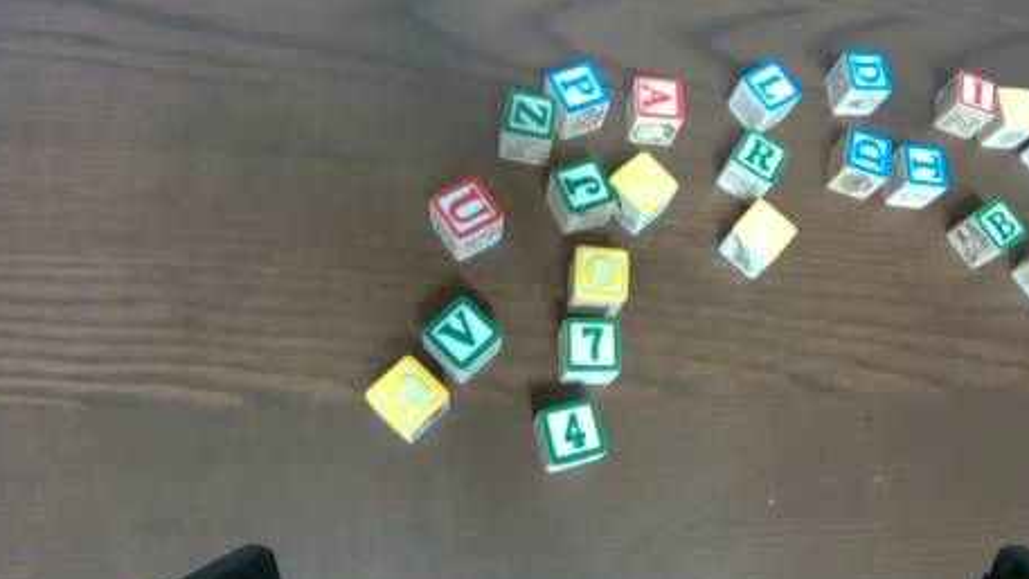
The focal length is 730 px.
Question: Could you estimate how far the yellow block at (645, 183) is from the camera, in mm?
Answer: about 426 mm

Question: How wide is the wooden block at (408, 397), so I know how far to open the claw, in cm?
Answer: about 3.4 cm

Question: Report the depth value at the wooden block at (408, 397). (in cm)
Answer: about 36.3 cm

